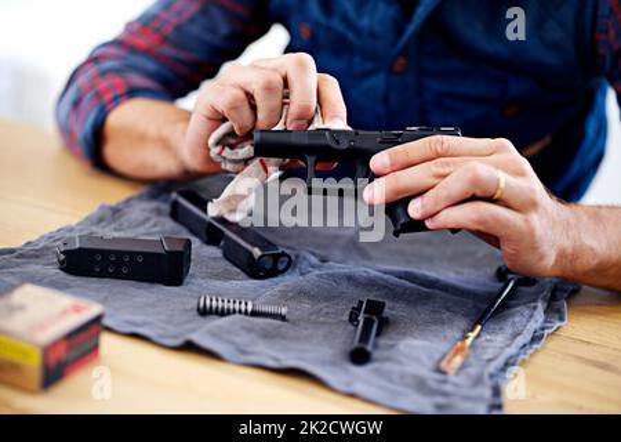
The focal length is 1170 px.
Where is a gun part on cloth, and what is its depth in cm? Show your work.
Pixel: (229, 238)
Edges: (173, 200), (283, 272)
Size in the image = √((283 - 173)² + (272 - 200)²) = 131 px
Actual size ≈ 10.3 cm
Distance from the camera = focal length × actual size / size in the image = 1170 × 10.3 / 131 = 92.0 cm
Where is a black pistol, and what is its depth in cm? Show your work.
Pixel: (348, 152)
Edges: (254, 133), (458, 136)
Size in the image = √((458 - 254)² + (136 - 133)²) = 204 px
Actual size ≈ 15.2 cm
Distance from the camera = focal length × actual size / size in the image = 1170 × 15.2 / 204 = 87.2 cm
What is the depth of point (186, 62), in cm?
124.8
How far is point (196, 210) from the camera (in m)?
0.973
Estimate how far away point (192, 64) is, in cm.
125.3
